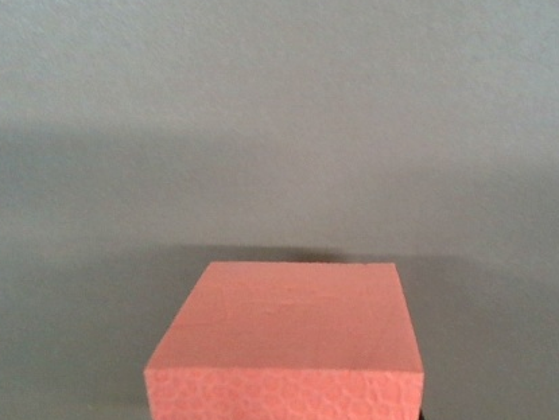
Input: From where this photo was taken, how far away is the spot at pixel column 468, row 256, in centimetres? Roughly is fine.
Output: roughly 20 centimetres
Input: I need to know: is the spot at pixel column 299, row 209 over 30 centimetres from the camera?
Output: no
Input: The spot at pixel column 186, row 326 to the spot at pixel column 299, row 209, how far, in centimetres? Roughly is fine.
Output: roughly 9 centimetres
